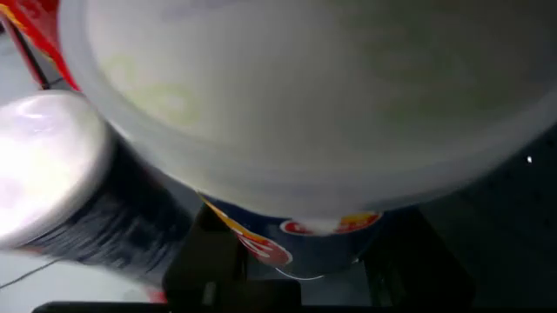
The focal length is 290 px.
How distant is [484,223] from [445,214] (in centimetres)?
3.7

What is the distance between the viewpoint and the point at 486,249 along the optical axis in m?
0.27

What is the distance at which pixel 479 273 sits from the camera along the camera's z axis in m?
0.26

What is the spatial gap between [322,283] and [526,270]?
0.19m

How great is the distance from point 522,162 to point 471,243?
9.3 cm

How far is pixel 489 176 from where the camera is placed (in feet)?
0.85

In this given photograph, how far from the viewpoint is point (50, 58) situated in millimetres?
371

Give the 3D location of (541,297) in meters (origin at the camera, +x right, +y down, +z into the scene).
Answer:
(0.234, 0.124, 0.249)

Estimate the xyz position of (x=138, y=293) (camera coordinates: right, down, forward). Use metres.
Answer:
(-0.148, 0.148, 0.305)

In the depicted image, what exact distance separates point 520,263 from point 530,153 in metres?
0.12

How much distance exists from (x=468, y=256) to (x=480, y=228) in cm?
3.3

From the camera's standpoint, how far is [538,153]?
21.6cm

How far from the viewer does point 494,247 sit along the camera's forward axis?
0.891ft

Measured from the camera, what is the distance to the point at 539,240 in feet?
0.84

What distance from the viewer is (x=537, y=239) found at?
25.9cm

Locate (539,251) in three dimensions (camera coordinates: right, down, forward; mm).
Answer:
(247, 89, 265)

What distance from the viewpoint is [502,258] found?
0.874 ft
